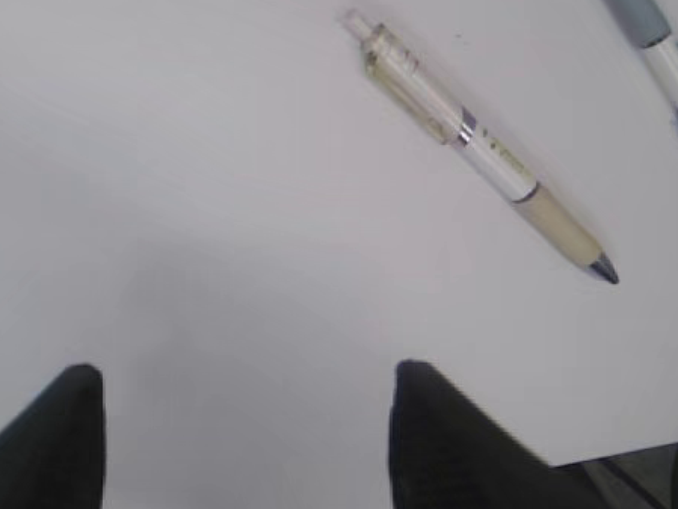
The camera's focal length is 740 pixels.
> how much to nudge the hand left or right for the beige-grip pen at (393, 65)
5.3cm to the right
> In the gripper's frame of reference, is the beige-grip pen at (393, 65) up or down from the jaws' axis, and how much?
2.9cm up
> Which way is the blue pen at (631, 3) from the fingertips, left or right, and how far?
14.3cm to the right
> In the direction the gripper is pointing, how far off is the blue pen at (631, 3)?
Approx. 18.8cm
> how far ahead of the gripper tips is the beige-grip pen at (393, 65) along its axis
Approx. 16.6cm
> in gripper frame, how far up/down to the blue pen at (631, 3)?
4.8cm up
